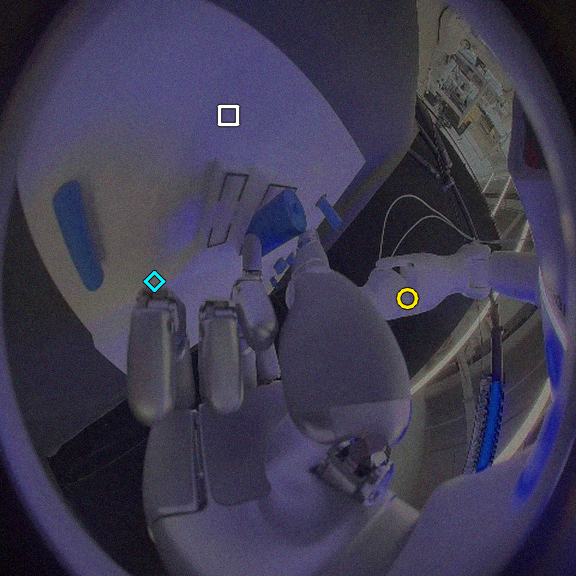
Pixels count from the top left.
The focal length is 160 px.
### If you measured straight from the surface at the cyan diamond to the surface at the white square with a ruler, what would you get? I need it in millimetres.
114 millimeters

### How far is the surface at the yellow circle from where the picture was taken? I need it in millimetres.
273 millimeters

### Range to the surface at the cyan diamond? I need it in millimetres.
111 millimeters

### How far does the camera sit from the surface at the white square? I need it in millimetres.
67 millimeters

